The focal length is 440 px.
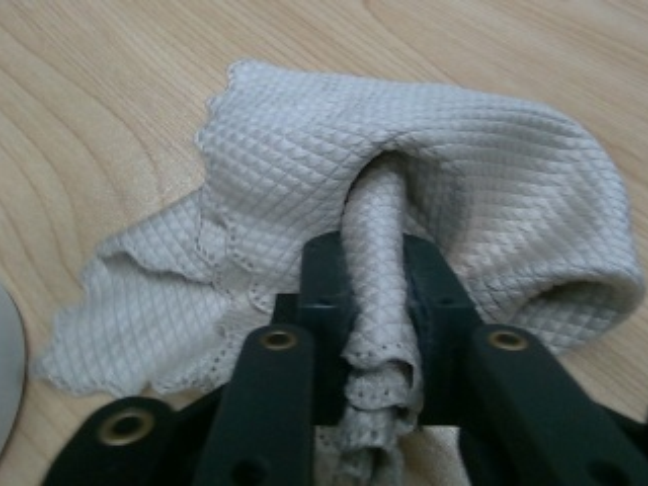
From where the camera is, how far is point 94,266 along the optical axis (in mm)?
120

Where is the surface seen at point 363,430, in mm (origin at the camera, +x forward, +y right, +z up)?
(72, 6, -31)

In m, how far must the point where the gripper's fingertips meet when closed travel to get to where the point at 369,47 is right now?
0.086

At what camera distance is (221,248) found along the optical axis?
0.099 metres

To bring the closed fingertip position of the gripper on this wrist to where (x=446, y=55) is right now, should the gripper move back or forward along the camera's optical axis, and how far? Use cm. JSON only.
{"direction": "forward", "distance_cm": 3.9}

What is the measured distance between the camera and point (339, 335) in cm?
7.3

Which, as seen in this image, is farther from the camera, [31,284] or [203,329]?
[31,284]

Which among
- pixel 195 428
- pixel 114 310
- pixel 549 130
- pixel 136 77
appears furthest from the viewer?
pixel 136 77

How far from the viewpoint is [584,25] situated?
157 millimetres

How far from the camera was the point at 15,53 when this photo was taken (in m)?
0.157

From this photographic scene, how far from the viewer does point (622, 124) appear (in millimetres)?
137

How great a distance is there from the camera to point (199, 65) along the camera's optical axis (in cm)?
15.2

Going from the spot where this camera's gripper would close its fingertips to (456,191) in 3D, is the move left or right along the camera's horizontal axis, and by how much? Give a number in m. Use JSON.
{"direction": "right", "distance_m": 0.018}

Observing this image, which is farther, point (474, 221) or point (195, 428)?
point (474, 221)

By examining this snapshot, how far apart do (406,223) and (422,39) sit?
0.091m

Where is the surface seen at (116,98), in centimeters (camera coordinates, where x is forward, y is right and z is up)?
(14.7, -6.9, 4.8)

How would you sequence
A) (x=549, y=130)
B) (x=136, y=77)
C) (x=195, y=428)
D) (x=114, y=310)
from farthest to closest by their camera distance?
1. (x=136, y=77)
2. (x=114, y=310)
3. (x=549, y=130)
4. (x=195, y=428)

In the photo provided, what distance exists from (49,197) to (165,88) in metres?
0.051

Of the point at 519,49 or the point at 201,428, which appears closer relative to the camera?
the point at 201,428

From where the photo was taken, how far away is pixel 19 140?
14.0 cm

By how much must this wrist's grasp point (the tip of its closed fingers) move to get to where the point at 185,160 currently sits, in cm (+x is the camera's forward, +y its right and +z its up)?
(2.2, -5.2, 3.2)

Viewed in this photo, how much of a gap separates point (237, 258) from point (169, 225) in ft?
0.075

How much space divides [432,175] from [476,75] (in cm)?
7.5

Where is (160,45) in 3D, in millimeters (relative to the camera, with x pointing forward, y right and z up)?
(157, -58, 71)

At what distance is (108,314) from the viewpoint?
114mm

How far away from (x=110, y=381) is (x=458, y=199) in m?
0.092
